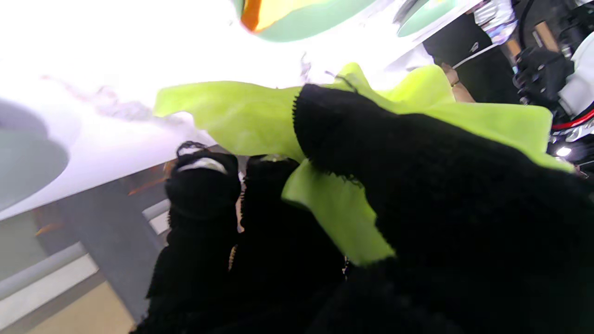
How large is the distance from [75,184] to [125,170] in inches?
2.12

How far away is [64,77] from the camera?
144 millimetres

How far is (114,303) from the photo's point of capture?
0.345 m

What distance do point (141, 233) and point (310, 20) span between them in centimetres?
39.9

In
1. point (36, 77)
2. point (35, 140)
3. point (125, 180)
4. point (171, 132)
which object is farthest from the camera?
point (125, 180)

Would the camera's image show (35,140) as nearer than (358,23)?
Yes

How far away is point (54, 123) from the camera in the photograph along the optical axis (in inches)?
6.70

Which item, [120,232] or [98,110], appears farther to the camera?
[120,232]

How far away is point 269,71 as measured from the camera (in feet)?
0.967

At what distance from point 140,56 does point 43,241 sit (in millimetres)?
316

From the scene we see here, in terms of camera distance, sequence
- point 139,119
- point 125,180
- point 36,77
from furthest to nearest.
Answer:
point 125,180 > point 139,119 > point 36,77

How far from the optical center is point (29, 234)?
310 mm

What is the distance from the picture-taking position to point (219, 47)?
0.675 feet

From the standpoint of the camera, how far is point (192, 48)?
18.8cm

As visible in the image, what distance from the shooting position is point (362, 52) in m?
0.435

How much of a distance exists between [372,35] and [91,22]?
362 mm

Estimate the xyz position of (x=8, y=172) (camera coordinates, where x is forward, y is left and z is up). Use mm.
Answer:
(185, 217, -5)

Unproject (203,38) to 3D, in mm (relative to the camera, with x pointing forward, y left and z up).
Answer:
(186, 70, 94)

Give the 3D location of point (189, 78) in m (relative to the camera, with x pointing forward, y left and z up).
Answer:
(0.216, 0.094, 0.075)

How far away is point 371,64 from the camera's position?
571 millimetres

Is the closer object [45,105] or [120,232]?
[45,105]

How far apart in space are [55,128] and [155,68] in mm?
80

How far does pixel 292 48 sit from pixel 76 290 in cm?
40.4
